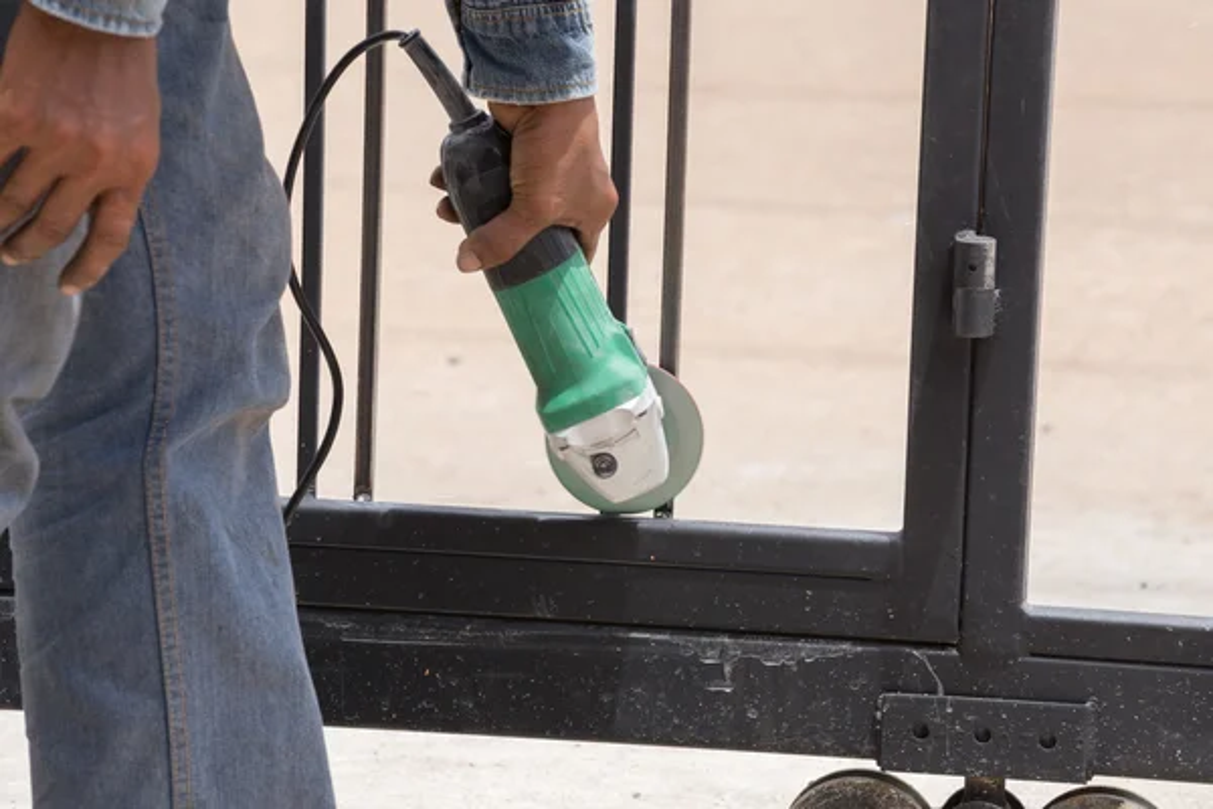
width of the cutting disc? Looks like 10 cm.
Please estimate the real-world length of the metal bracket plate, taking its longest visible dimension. Around 15 cm long.
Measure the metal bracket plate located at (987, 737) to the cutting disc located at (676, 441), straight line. It comes to 29 cm.
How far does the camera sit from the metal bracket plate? It's 195 cm away.
